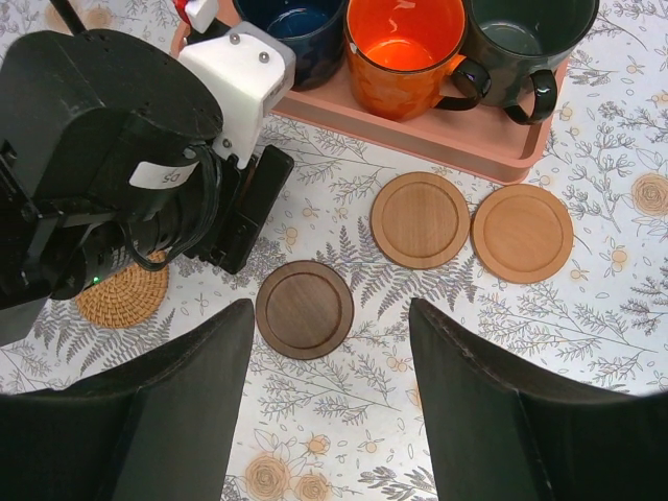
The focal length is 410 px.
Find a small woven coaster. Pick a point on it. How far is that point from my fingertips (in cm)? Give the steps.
Where the fingertips would meet: at (330, 307), depth ≈ 14.9 cm
Small woven coaster: at (121, 302), depth ≈ 38.5 cm
Forward = object depth − fingertip depth = 38.5 − 14.9 = 23.6 cm
Right of the fingertips ≈ -19.9 cm
Down from the fingertips ≈ 2.5 cm
Straight-line distance = √(forward² + right² + down²) = √(23.6² + (-19.9)² + 2.5²) = 31.0 cm
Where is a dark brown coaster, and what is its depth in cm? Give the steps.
Pixel: (305, 307)
Edge pixels: (304, 261), (304, 359)
Size in the image = 359 − 261 = 98 px
Physical size ≈ 8.8 cm
Distance from the camera = focal length × physical size ÷ size in the image = 410 × 8.8 ÷ 98 = 36.8 cm
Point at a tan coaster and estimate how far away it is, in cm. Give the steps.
Pixel: (523, 224)
Edge pixels: (487, 198), (558, 270)
Size in the image = √((558 − 487)² + (270 − 198)²) = 101 px
Physical size ≈ 8.9 cm
Distance from the camera = focal length × physical size ÷ size in the image = 410 × 8.9 ÷ 101 = 36.1 cm
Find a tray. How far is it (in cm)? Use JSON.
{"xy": [478, 141], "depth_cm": 36.8}
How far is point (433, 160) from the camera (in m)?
0.383
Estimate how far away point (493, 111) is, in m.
0.370
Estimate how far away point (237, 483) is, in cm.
36.7
